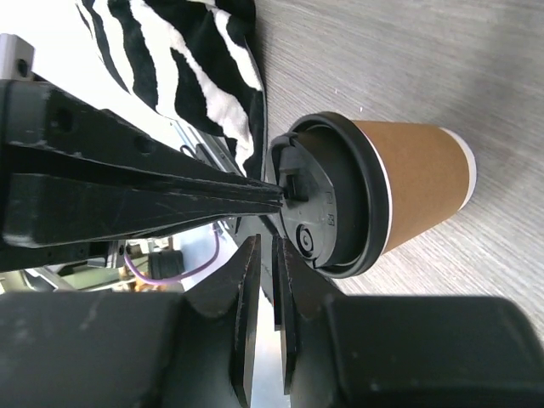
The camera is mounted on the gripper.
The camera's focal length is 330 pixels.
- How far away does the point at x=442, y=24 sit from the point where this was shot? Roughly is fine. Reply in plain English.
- I'd say 0.20 meters.
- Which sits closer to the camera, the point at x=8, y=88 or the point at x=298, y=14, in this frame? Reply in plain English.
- That would be the point at x=8, y=88.
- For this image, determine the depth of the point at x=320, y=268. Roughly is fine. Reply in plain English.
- Estimated at 0.18 meters.
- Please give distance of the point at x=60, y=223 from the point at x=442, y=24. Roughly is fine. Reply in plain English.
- Looks like 0.23 meters.
